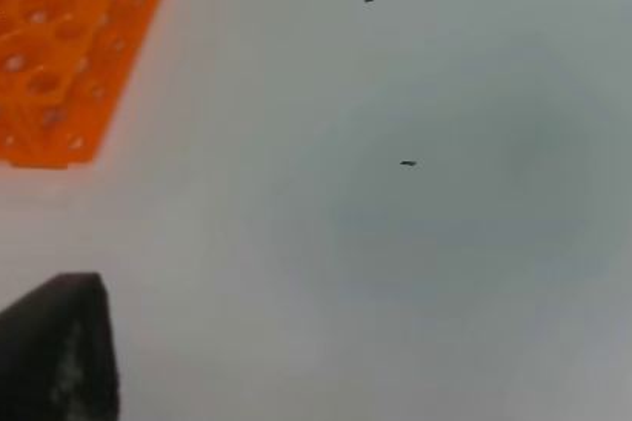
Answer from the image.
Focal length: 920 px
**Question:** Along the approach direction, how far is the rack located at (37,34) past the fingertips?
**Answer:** About 33.7cm

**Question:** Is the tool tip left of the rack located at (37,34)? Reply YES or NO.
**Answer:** NO

